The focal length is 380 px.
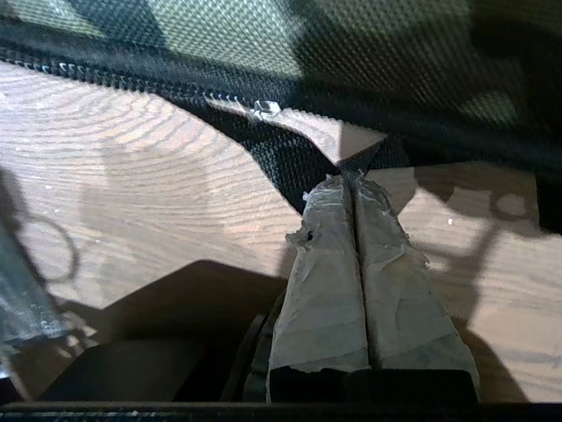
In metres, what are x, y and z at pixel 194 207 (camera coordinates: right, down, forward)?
(-0.076, -0.003, 0.346)

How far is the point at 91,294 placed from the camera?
46.6 cm

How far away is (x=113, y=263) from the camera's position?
1.386ft

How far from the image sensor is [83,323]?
1.660 feet

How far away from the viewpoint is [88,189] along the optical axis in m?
0.376

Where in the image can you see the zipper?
(117, 76)

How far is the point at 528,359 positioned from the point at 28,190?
0.503 metres

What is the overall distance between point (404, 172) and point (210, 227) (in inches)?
7.12

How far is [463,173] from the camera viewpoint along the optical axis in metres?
0.252

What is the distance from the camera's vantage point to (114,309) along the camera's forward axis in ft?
1.542

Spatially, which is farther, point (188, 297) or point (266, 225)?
point (188, 297)

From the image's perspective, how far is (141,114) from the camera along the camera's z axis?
1.031 feet

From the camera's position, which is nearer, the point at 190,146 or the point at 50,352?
the point at 190,146

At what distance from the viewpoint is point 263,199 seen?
1.042ft

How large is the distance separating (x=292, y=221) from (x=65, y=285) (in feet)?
1.028

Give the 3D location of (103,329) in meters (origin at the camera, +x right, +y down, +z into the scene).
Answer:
(-0.224, 0.151, 0.502)

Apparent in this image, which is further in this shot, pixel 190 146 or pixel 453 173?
pixel 190 146

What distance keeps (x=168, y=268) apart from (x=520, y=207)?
0.325 m
